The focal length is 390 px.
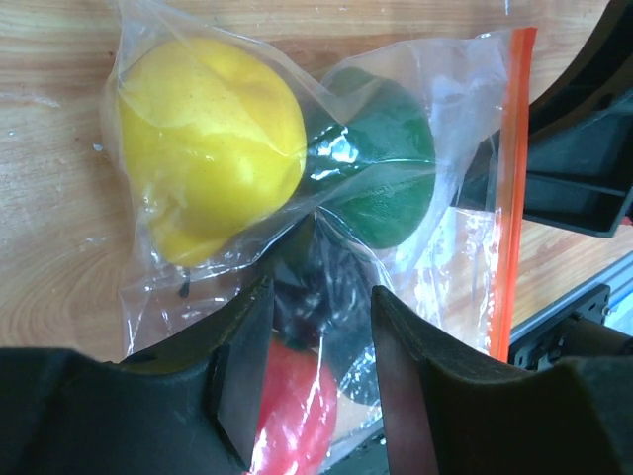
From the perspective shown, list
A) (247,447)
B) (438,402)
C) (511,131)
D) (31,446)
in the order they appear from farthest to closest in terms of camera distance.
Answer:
1. (511,131)
2. (247,447)
3. (438,402)
4. (31,446)

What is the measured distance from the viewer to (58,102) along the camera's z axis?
0.150 m

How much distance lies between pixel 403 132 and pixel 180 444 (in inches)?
6.35

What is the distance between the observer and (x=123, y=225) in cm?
17.4

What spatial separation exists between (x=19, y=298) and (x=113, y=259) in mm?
38

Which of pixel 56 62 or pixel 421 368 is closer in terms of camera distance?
pixel 421 368

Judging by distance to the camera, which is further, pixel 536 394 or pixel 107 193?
pixel 107 193

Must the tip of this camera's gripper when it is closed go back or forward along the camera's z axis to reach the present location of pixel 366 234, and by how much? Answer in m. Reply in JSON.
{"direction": "forward", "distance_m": 0.032}

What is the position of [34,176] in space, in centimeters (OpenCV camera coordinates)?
(-11.5, -2.6, 15.2)

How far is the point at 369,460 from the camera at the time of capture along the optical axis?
32.3cm

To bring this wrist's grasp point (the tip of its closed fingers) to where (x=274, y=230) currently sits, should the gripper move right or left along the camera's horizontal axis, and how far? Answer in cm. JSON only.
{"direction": "left", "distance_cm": 2.0}

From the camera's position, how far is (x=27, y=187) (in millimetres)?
151

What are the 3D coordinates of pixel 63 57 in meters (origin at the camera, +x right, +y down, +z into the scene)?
(-0.100, -0.070, 0.147)

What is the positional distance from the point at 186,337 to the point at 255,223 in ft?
0.241

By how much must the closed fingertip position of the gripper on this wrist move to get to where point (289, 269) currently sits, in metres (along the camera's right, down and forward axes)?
(-0.014, -0.006, 0.022)

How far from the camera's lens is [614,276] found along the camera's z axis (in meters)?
0.509

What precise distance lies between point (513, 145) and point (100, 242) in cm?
20.2

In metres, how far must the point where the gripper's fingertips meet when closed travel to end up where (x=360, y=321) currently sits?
0.051

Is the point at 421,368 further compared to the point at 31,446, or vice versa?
the point at 421,368

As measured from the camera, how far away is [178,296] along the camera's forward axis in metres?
0.183

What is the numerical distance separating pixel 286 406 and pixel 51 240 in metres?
0.123

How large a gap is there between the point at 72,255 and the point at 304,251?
0.330 ft

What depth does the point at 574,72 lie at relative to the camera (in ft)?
0.650

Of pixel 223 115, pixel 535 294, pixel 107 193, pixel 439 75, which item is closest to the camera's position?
pixel 223 115

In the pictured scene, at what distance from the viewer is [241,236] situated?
0.161 metres

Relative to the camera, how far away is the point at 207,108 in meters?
0.131

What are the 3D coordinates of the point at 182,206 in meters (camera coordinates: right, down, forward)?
(-0.050, -0.012, 0.138)
